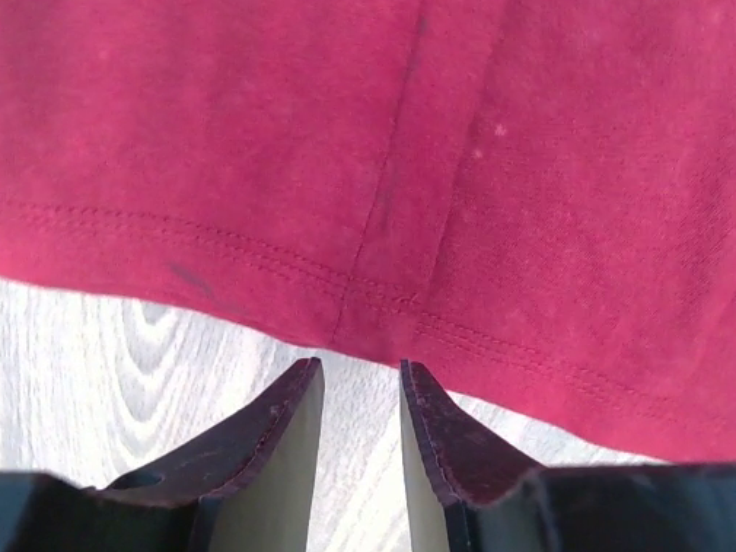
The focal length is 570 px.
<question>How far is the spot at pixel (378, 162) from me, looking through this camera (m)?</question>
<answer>Close to 0.155 metres.</answer>
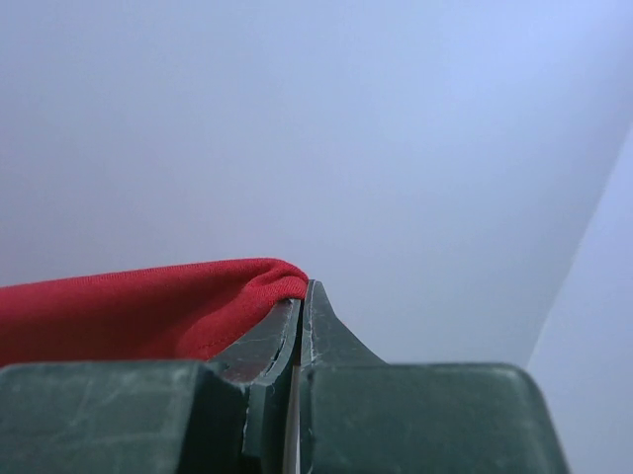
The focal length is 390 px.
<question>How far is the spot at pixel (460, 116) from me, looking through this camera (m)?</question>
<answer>Close to 0.388 metres.</answer>
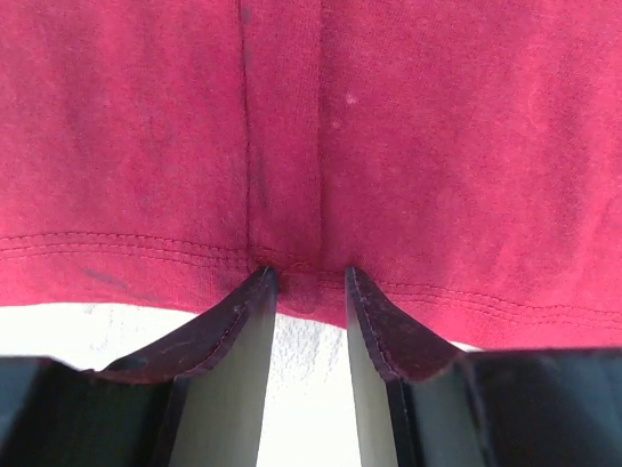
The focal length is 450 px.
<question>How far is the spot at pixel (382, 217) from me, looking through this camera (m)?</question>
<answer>Close to 0.135 metres.</answer>
